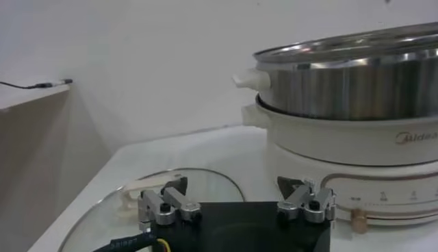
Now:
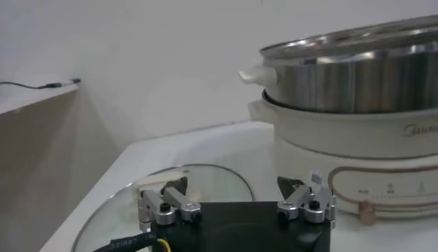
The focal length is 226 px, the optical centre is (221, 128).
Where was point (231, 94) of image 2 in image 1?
[225, 98]
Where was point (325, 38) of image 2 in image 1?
[319, 44]
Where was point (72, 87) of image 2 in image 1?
[63, 88]
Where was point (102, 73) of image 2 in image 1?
[94, 74]
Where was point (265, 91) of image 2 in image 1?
[258, 95]
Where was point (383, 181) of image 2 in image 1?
[376, 189]
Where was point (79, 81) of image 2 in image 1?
[71, 81]
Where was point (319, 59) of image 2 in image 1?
[312, 65]
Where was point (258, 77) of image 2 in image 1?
[250, 81]
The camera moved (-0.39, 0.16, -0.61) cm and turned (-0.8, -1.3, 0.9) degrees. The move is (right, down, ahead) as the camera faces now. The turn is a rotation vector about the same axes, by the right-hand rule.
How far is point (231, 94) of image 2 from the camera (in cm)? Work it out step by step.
In image 1: (225, 98)
Lens distortion: small
Corrected for the turn = (225, 98) rotated by (0.8, 1.3, -0.9) degrees = (230, 95)
Parallax in x = 230 - 231 = -1 px, too small to triangulate
Estimated depth: about 66.8 cm
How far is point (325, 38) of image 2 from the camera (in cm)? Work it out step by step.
In image 1: (319, 44)
Lens distortion: small
Corrected for the turn = (319, 44) rotated by (0.8, 1.3, -0.9) degrees = (324, 38)
Parallax in x = 324 - 325 = -1 px, too small to triangulate
Estimated depth: about 44.2 cm
